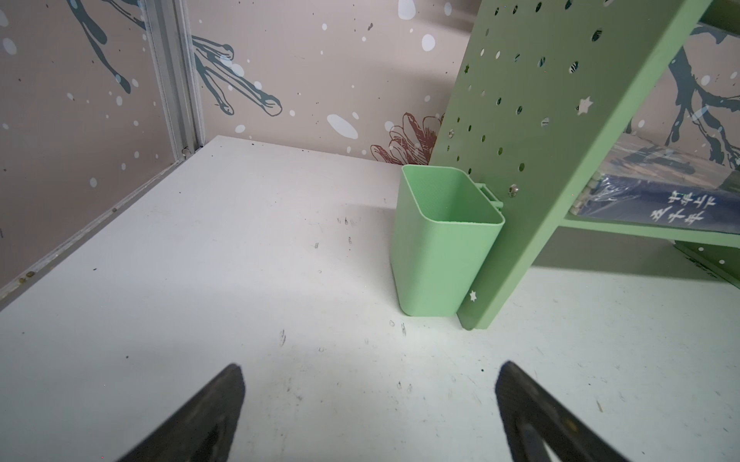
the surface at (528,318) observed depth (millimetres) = 263
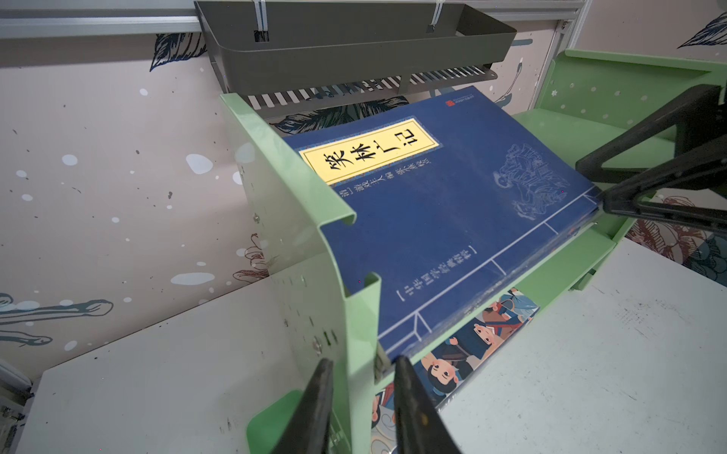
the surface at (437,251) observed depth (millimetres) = 126
